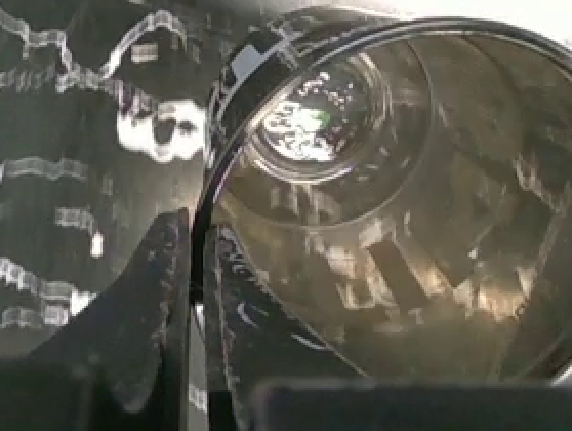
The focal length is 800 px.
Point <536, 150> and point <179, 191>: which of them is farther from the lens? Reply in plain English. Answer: Point <179, 191>, it's more distant.
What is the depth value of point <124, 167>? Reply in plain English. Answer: It's about 14.0 inches away.
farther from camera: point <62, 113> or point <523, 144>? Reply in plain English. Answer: point <62, 113>
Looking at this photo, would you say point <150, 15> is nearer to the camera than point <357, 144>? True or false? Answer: false
